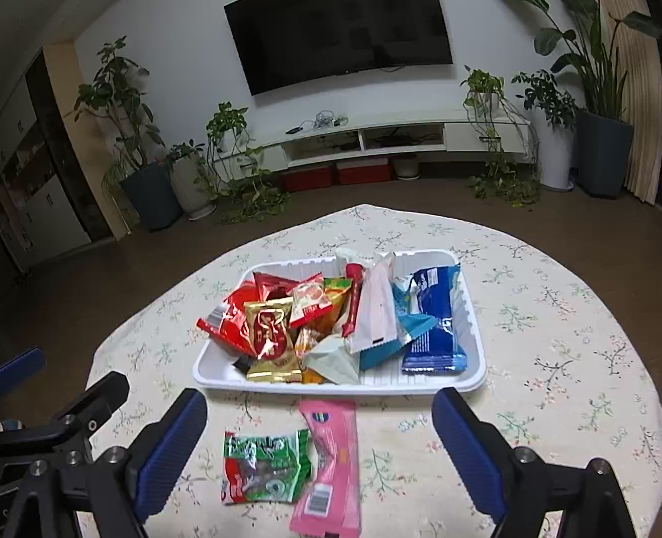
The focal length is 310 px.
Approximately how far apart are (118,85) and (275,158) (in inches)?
61.06

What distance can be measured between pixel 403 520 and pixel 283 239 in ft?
1.509

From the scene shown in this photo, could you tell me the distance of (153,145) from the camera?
2045 mm

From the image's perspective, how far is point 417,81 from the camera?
1.687 m

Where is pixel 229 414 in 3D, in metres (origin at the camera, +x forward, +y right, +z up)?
(0.266, -0.100, -0.141)

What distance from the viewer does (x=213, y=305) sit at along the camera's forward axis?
431 millimetres

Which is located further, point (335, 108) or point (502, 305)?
point (335, 108)

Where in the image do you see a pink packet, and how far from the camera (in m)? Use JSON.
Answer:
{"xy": [331, 471], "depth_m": 0.177}

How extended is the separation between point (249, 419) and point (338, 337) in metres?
0.116

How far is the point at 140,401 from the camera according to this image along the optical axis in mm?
304

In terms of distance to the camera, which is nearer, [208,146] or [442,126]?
[442,126]

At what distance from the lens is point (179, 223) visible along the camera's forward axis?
226.4 cm

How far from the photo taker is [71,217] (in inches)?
97.10

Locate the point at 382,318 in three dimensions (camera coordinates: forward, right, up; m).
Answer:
(0.263, 0.045, -0.042)

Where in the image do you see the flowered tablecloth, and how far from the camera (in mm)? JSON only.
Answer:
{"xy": [544, 351], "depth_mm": 245}

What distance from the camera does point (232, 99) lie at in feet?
6.244

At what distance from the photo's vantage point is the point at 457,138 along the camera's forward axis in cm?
158.0

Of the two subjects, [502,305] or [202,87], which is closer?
[502,305]

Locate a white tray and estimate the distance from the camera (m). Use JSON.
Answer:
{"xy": [473, 360], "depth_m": 0.234}

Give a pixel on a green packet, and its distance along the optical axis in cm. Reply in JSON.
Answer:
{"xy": [264, 466], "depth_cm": 20.2}

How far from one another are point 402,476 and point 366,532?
0.168ft
